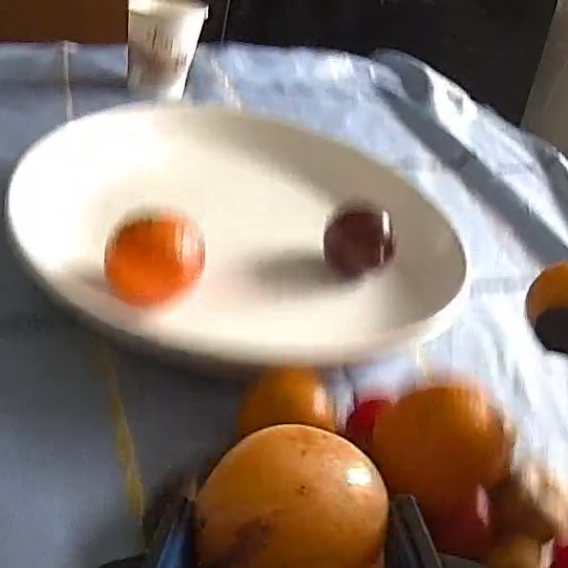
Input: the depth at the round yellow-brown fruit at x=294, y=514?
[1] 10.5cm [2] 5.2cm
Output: 1
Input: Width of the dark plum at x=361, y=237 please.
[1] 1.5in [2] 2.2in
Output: 1
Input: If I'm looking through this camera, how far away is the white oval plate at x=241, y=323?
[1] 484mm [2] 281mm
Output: 2
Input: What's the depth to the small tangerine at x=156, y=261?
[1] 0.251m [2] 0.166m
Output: 1
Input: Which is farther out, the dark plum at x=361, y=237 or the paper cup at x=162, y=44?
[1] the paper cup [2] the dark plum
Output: 1
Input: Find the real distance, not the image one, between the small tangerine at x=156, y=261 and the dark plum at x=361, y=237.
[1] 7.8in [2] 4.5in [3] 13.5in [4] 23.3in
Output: 2
